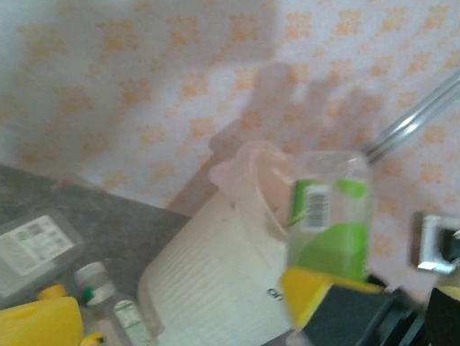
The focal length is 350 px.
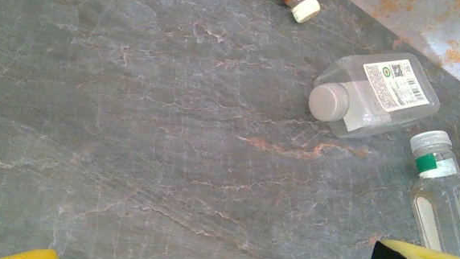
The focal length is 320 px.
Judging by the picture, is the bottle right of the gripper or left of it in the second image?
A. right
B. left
A
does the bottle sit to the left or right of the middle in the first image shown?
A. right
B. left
B
